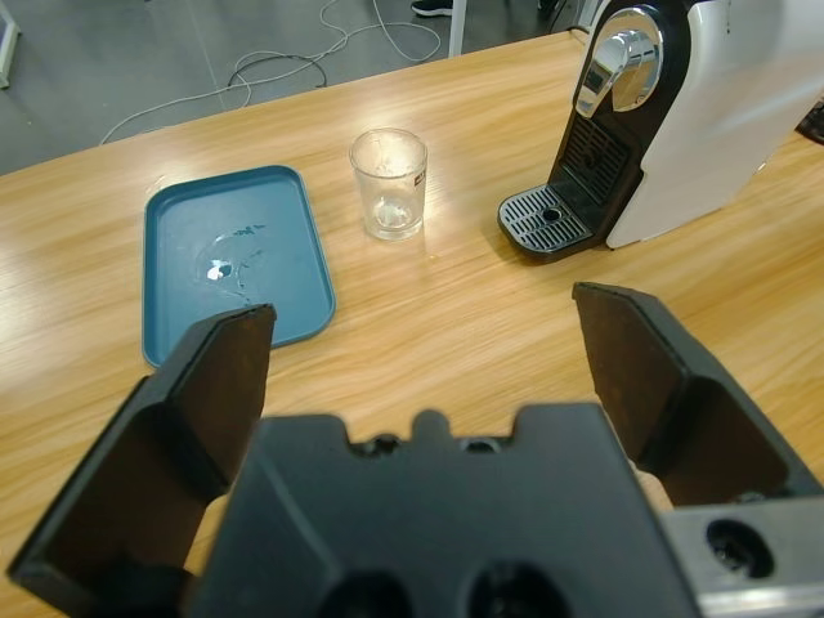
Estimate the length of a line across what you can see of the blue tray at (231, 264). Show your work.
Real size ≈ 17.4 cm
Opposite edges: (143, 277), (321, 248)
Size in the image = √((321 - 143)² + (277 - 248)²) = 180 px
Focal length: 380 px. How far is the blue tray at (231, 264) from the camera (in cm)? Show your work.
Depth = focal length × real size / size in the image = 380 × 17.4 / 180 = 36.7 cm
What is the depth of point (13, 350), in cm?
34.3
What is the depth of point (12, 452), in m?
0.300
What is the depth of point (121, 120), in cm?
171.6
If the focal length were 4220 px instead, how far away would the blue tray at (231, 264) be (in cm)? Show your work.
Depth = focal length × real size / size in the image = 4220 × 17.4 / 180 = 407.9 cm
